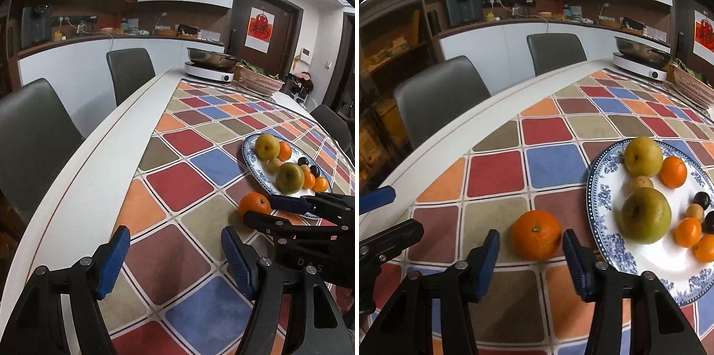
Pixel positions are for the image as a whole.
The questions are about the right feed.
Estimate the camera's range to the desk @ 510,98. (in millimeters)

Its depth is about 340 mm.

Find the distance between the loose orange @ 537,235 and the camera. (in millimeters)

116 mm.

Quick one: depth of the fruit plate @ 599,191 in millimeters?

159 mm.

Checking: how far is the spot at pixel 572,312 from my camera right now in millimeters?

Around 100 mm.

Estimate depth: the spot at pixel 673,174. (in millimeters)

149 mm or so.

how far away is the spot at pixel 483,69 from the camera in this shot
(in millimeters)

The camera is 755 mm from the spot at pixel 483,69.

